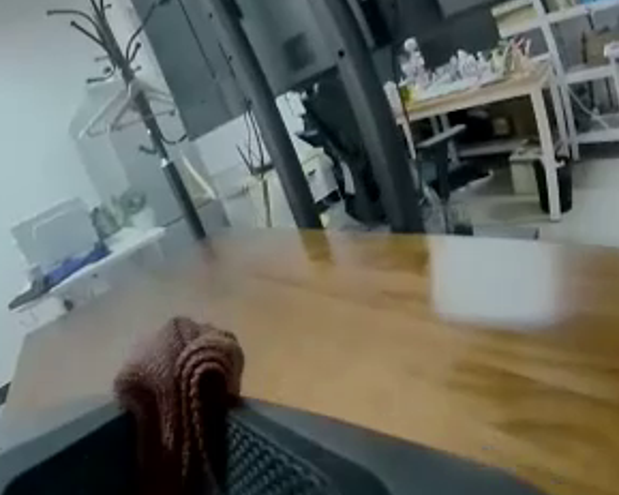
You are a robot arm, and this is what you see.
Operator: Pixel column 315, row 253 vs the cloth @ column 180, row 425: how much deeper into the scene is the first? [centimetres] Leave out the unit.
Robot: 43.0
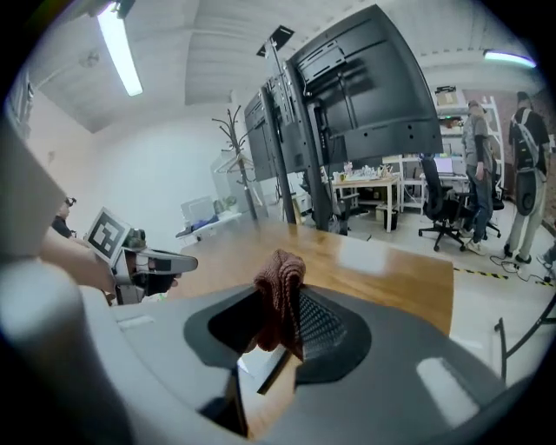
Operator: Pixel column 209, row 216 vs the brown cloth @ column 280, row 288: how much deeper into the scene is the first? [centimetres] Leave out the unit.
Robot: 113.4
